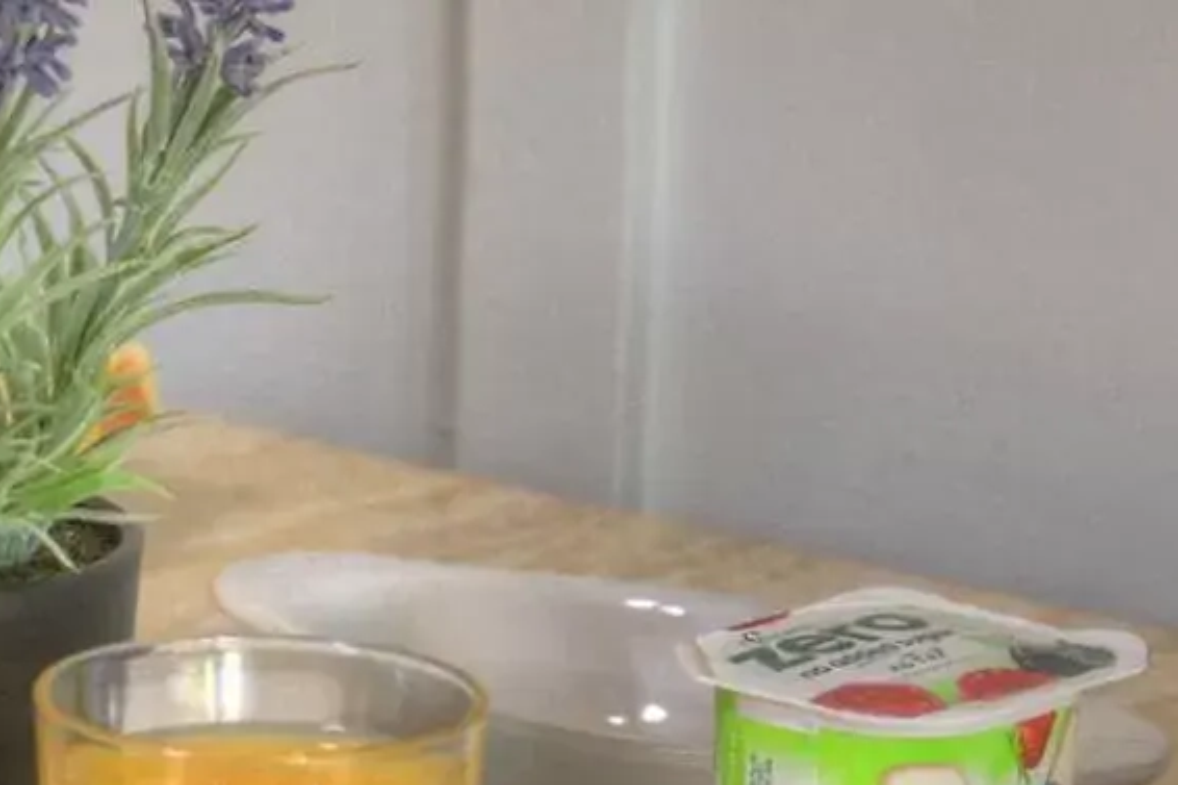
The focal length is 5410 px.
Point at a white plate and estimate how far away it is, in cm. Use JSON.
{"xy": [579, 694], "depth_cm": 111.9}
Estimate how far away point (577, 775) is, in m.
1.058
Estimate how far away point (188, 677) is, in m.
0.889
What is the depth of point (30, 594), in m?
0.929
